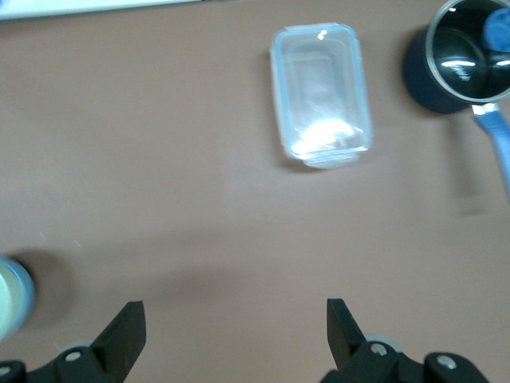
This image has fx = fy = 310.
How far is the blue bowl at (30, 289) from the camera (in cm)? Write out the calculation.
True span ≈ 11.0 cm
Opposite edges: (17, 261), (17, 329)
Apparent span = 329 - 261 = 68 px
Depth = focal length * true span / apparent span = 310 * 11.0 / 68 = 50.1 cm
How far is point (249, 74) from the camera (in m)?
0.529
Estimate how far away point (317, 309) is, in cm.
53.2
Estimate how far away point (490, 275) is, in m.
0.545
